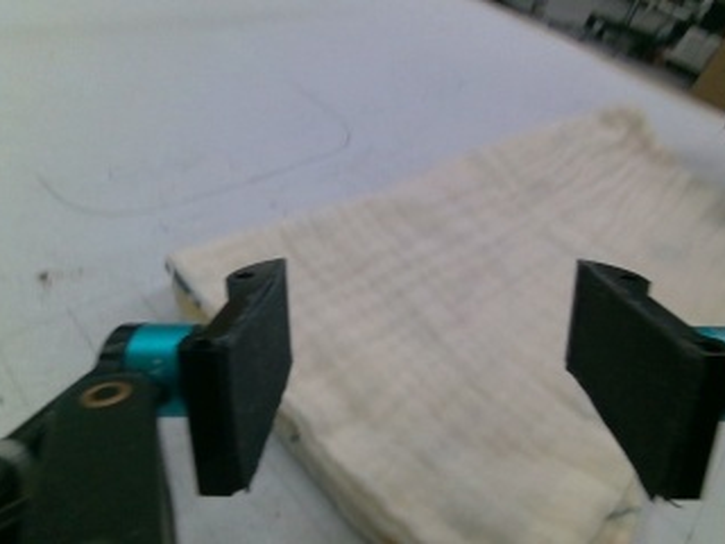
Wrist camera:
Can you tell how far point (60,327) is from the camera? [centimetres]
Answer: 14.9cm
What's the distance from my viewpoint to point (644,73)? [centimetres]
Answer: 277.0cm
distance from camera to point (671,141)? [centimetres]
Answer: 35.8cm
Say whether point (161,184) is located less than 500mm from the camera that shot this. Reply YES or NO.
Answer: YES
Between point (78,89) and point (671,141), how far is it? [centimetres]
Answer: 38.8cm
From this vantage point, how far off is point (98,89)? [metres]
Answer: 0.248m
